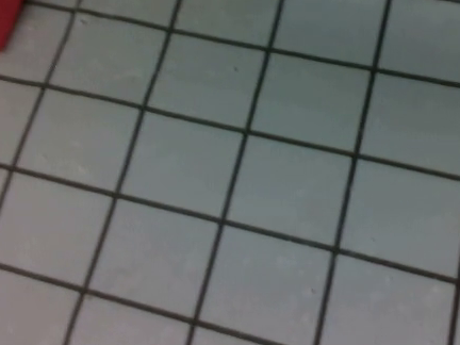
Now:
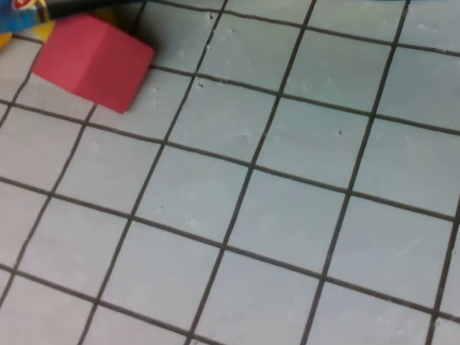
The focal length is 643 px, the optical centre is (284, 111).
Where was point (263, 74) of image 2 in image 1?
[151, 7]
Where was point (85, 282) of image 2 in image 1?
out of view
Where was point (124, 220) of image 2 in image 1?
[4, 172]
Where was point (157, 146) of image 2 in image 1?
[37, 90]
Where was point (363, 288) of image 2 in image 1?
[263, 227]
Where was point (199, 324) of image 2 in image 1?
[93, 278]
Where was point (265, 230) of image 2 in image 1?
[160, 175]
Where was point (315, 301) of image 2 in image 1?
[215, 247]
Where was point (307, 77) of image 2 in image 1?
[198, 10]
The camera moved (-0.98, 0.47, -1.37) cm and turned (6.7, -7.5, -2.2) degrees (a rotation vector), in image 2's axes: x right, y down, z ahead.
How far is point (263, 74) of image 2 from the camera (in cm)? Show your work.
Match in image 1: (151, 7)
Lens distortion: small
Without the rotation = (151, 7) rotated by (-6.7, 7.5, 2.2) degrees = (241, 81)
Disparity in x = 241 - 263 = -22 px
Pixels from centre = 241 - 284 = -43 px
Depth = (focal length * move right - pixels from centre * move ahead) / disparity = (643 * (-0.98) - (-43) * (-1.37)) / (-22) = (-630.14 - 58.91) / (-22) = -689.05 / (-22) = 31.3 cm
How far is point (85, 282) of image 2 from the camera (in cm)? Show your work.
Match in image 1: out of view, so can't triangulate
Estimated depth ~ 29.3 cm
